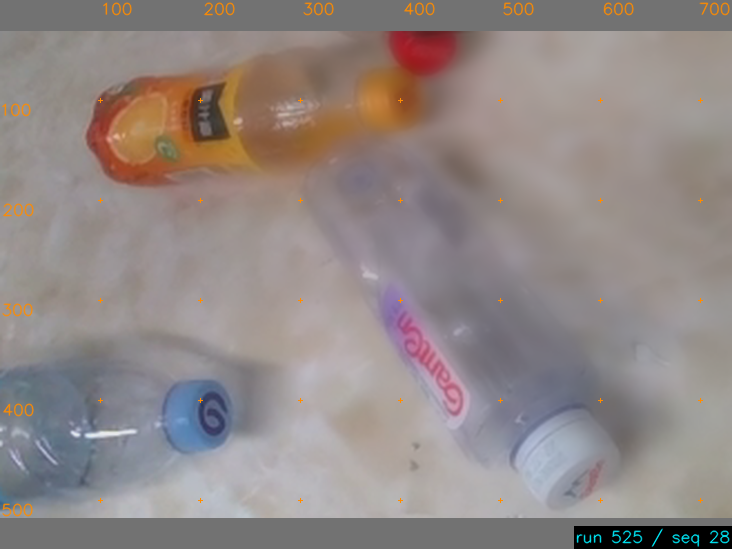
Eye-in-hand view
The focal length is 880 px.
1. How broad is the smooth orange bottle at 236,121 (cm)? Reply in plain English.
5.5 centimeters
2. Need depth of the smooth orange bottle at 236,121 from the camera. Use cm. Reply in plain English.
Around 42.8 centimeters.
